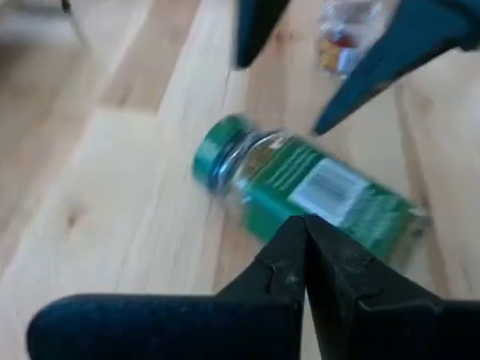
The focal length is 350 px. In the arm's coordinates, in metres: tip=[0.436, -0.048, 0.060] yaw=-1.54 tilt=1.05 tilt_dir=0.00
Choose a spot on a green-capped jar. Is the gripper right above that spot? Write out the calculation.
Green-capped jar: pixel (259, 168)
Going straight down, the gripper lands at: (281, 306)
Error right in the picture ~ -0.013 m
Error up in the picture ~ 0.045 m
Picture right, in the arm's axes = (cos(yaw), sin(yaw)) = (cos(-1.54), sin(-1.54)) = (0.031, -1.000)
Picture up, in the arm's axes = (-sin(yaw), cos(yaw)) = (1.000, 0.031)
Move = error right * picture right + error up * picture up = -0.013 * (0.031, -1.000) + 0.045 * (1.000, 0.031) = (0.045, 0.014) m
Goal = tip + move = (0.436, -0.048) + (0.045, 0.014) = (0.481, -0.034) m
Length of the move = sqrt(0.045**2 + 0.014**2) = 0.047 m
Lined up (within 0.02 m)? 0.047 >= 0.02, so no
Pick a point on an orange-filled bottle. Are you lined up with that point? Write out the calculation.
Orange-filled bottle: pixel (348, 24)
Going straight down, the gripper lands at: (281, 306)
Error right in the picture ~ 0.045 m
Error up in the picture ~ 0.175 m
Picture right, in the arm's axes = (cos(yaw), sin(yaw)) = (cos(-1.54), sin(-1.54)) = (0.031, -1.000)
Picture up, in the arm's axes = (-sin(yaw), cos(yaw)) = (1.000, 0.031)
Move = error right * picture right + error up * picture up = 0.045 * (0.031, -1.000) + 0.175 * (1.000, 0.031) = (0.176, -0.040) m
Goal = tip + move = (0.436, -0.048) + (0.176, -0.040) = (0.612, -0.088) m
Length of the move = sqrt(0.176**2 + (-0.040)**2) = 0.180 m
Lined up (within 0.02 m)? 0.180 >= 0.02, so no
